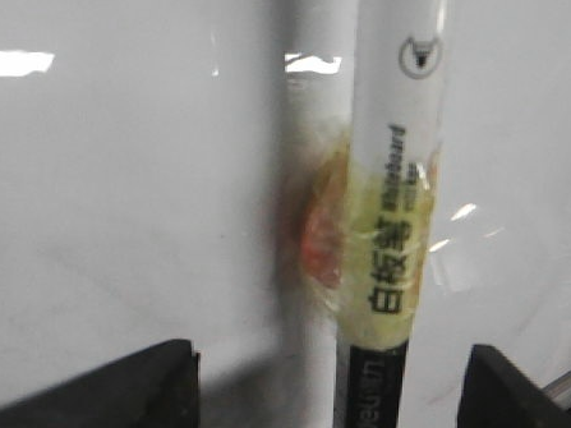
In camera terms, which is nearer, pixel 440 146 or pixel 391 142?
pixel 391 142

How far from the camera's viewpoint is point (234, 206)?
0.388 ft

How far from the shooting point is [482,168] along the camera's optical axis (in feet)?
0.55

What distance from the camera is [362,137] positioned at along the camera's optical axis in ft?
0.32

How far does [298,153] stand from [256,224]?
16 millimetres

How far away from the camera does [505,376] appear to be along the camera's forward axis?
0.10m

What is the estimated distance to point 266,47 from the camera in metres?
0.11

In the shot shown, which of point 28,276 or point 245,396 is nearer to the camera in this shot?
point 28,276

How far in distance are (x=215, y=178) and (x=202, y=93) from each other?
0.02 m

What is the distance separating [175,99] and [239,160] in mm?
18

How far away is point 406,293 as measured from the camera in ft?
0.36

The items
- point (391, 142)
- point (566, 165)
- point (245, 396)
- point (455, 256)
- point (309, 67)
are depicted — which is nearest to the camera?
point (391, 142)

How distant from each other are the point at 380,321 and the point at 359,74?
45 mm

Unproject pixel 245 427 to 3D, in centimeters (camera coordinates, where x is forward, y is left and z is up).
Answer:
(14.7, 0.9, -4.9)

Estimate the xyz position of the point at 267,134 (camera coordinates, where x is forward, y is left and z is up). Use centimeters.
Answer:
(11.6, 0.3, 1.5)

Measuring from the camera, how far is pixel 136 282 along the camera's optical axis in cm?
11.2

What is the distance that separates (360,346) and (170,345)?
3.5 cm

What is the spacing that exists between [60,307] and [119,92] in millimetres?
36

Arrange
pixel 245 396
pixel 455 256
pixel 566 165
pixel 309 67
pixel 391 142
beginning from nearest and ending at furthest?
pixel 391 142 → pixel 309 67 → pixel 245 396 → pixel 455 256 → pixel 566 165

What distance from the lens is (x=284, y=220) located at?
12.8cm

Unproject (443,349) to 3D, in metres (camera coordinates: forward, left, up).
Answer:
(0.195, -0.050, -0.042)

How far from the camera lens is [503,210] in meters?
0.18

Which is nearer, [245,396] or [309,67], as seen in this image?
[309,67]
